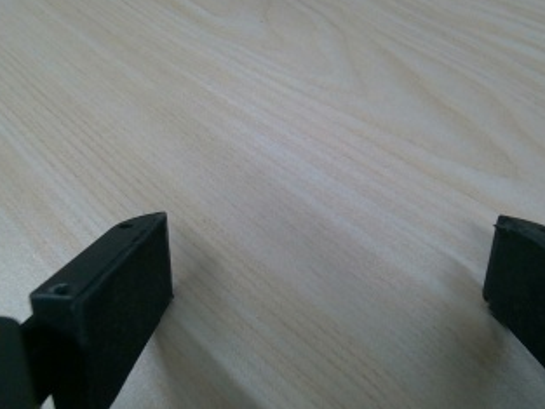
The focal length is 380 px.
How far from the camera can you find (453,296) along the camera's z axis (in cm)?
9.7

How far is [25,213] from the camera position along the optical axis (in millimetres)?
115

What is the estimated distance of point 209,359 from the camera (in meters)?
0.092

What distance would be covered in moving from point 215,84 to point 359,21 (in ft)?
0.215

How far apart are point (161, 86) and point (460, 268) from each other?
4.54 inches

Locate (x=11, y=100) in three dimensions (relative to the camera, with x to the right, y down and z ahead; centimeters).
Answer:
(-9.2, -3.7, 13.7)

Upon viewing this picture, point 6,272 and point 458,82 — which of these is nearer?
point 6,272

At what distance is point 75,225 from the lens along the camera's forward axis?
112 millimetres

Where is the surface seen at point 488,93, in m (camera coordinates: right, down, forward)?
(0.077, -0.040, 0.130)

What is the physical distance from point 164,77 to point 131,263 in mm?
92

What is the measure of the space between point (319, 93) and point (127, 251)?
3.56 inches

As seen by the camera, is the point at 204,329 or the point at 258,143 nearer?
the point at 204,329

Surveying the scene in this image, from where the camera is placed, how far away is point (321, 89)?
13.4cm

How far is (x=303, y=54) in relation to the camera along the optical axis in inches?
5.63

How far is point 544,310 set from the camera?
2.64 inches

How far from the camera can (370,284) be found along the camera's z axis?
99mm

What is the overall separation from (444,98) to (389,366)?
92 millimetres

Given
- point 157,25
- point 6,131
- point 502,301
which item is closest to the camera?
point 502,301

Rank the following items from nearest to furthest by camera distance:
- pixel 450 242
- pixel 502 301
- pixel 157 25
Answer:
pixel 502 301 → pixel 450 242 → pixel 157 25

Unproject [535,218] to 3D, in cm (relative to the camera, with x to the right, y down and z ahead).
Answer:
(7.7, 0.4, 10.6)

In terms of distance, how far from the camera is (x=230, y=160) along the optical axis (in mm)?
120

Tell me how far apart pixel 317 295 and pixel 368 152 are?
0.049 m
